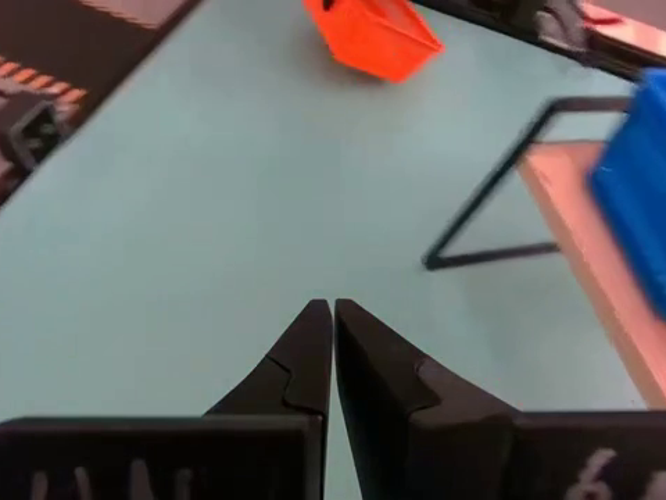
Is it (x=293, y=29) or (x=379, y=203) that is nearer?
(x=379, y=203)

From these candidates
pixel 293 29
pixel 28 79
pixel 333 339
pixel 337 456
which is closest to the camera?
pixel 333 339

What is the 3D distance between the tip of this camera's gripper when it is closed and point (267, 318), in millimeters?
239

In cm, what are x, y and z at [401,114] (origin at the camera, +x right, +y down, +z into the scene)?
(7.2, -14.4, 48.8)

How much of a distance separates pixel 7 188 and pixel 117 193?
0.277 feet

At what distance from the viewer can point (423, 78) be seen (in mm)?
528

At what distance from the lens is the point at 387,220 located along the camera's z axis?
0.413 m

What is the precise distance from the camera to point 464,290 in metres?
0.392

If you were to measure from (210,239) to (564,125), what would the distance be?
0.421 meters

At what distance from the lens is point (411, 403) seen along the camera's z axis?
64 mm

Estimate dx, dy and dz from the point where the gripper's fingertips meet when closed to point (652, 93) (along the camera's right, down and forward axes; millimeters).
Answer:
(139, -88, 101)

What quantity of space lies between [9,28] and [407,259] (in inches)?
83.56

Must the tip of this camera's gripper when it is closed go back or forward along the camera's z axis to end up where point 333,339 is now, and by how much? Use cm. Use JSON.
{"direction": "back", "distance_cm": 2.2}

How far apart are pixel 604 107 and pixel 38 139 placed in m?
0.386

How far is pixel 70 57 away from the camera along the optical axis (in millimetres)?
1715

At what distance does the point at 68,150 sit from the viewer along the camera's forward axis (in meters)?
0.373

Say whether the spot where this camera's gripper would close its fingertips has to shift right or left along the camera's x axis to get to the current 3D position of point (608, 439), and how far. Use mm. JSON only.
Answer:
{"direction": "right", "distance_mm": 20}

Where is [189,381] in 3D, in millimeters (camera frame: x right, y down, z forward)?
(-99, 90, 305)

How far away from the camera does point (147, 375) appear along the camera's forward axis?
30.0 cm

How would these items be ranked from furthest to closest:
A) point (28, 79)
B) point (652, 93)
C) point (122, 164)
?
point (28, 79)
point (122, 164)
point (652, 93)

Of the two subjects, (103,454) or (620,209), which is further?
(620,209)

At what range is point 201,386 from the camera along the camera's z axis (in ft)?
1.003

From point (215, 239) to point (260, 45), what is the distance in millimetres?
258

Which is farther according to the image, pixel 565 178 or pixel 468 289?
pixel 468 289

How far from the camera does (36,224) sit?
334mm

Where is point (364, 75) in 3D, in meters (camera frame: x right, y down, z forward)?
(0.034, -0.194, 0.509)

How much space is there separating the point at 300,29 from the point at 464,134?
0.225 metres
